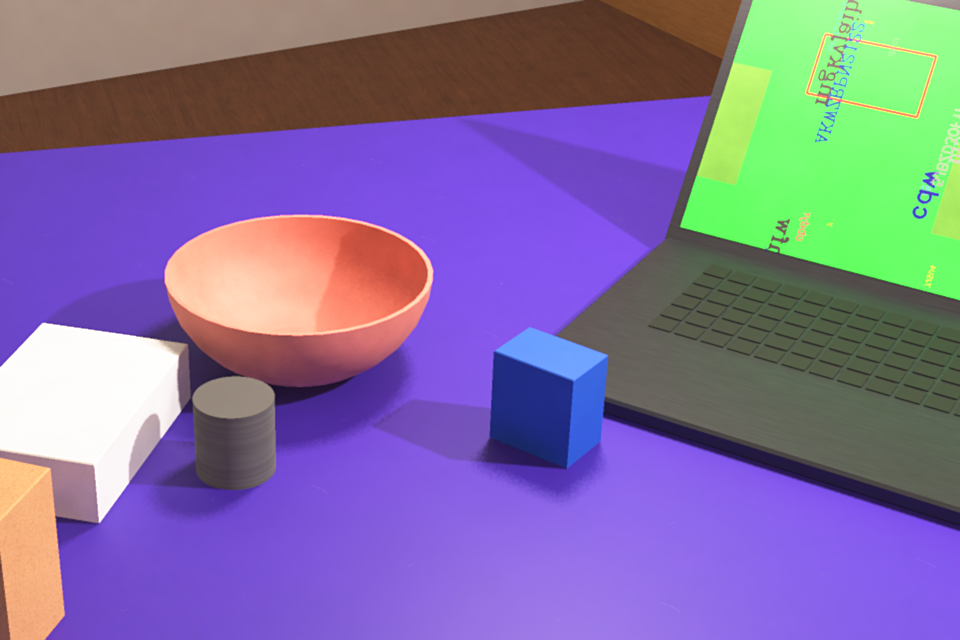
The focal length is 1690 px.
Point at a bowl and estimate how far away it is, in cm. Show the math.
Location: (299, 296)
Edges: (169, 301), (427, 301)
Size in the image = 427 - 169 = 258 px
True size ≈ 15.9 cm
Distance = focal length · true size / size in the image = 1690 · 15.9 / 258 = 104.2 cm
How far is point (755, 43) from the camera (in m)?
1.267
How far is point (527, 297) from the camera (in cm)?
119.8
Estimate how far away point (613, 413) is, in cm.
105.7
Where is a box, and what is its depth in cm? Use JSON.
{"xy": [89, 410], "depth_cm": 96.7}
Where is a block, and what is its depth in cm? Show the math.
Location: (548, 396)
Edges: (527, 452), (567, 341)
Size in the image = √((567 - 527)² + (452 - 341)²) = 118 px
True size ≈ 7.1 cm
Distance = focal length · true size / size in the image = 1690 · 7.1 / 118 = 101.7 cm
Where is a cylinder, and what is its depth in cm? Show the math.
Location: (234, 432)
Edges: (233, 377), (235, 489)
Size in the image = √((235 - 233)² + (489 - 377)²) = 112 px
True size ≈ 6.5 cm
Distance = focal length · true size / size in the image = 1690 · 6.5 / 112 = 98.1 cm
